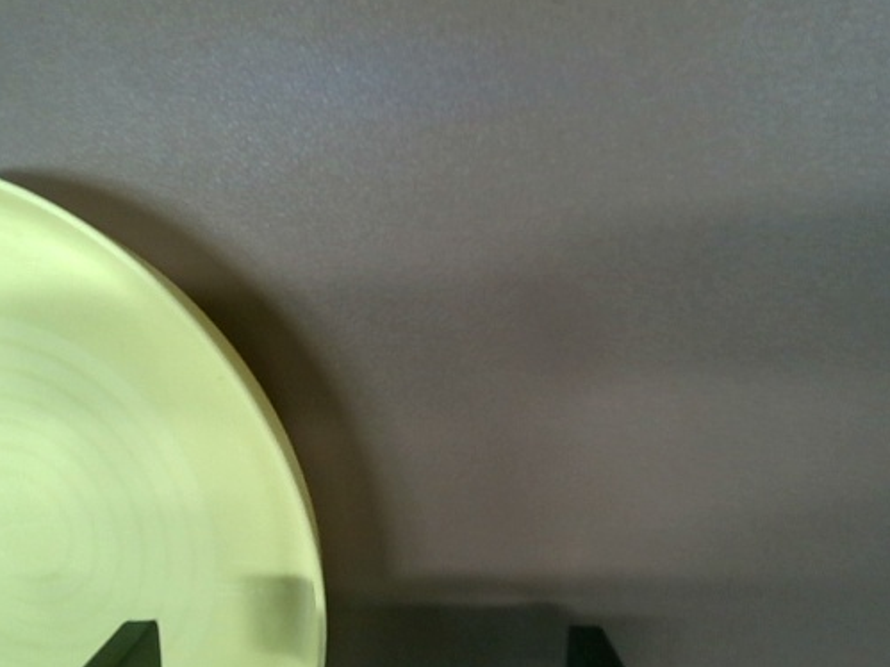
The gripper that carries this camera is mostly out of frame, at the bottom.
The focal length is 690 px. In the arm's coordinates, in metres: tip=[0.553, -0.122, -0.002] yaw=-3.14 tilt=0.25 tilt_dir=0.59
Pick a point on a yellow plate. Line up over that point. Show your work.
Yellow plate: at (68, 468)
Spot straight below the gripper: (373, 637)
Error right in the image ≈ -0.077 m
Error up in the image ≈ 0.039 m
Image right, in the arm's axes = (cos(yaw), sin(yaw)) = (cos(-3.14), sin(-3.14)) = (-1.000, -0.002)
Image up, in the arm's axes = (-sin(yaw), cos(yaw)) = (0.002, -1.000)
Move = error right · image right + error up · image up = -0.077 · (-1.000, -0.002) + 0.039 · (0.002, -1.000) = (0.077, -0.039) m
Target = tip + move = (0.553, -0.122) + (0.077, -0.039) = (0.630, -0.161) m
Distance to move = √(0.077² + (-0.039)²) = 0.086 m
Lined up already (within 0.02 m)? 0.086 ≥ 0.02, so no
